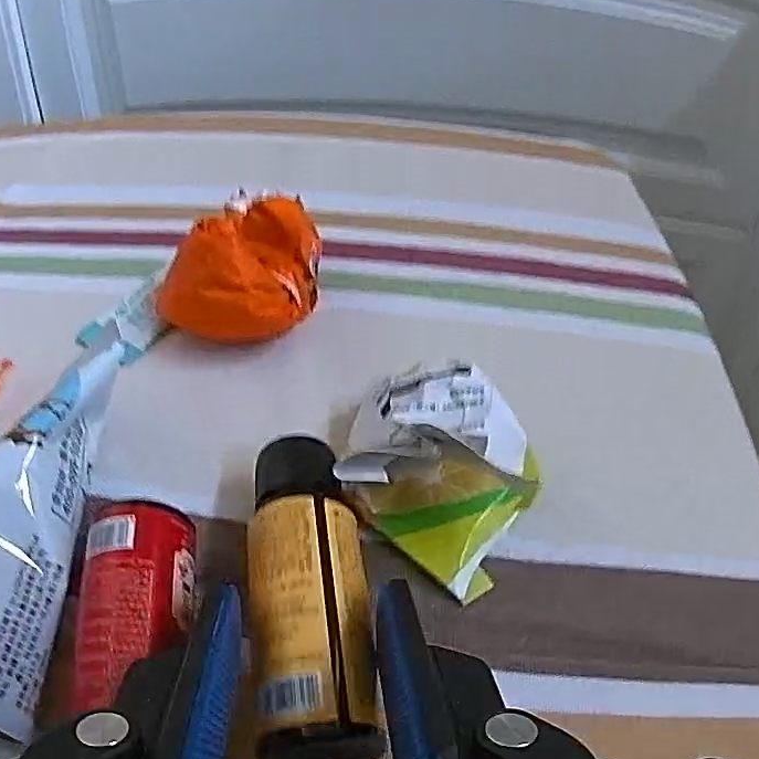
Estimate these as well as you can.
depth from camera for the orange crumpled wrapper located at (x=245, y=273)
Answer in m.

0.18 m.

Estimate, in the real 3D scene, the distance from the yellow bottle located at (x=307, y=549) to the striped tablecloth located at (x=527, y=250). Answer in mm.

160 mm.

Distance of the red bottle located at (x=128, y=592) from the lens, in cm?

12 cm.

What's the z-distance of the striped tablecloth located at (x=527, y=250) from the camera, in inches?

9 in.

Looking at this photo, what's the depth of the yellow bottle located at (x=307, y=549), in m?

0.13 m.

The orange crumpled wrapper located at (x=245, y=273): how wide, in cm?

4 cm.

